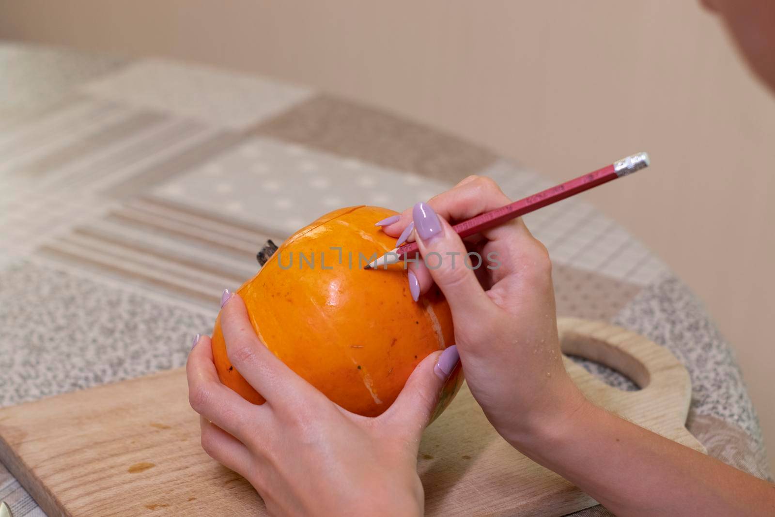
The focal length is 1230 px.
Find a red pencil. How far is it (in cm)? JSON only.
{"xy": [528, 204], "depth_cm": 67.3}
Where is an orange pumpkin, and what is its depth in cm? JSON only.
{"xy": [343, 315], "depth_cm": 71.3}
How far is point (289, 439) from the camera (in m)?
0.673
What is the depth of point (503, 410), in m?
0.697
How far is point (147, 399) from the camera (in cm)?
83.4
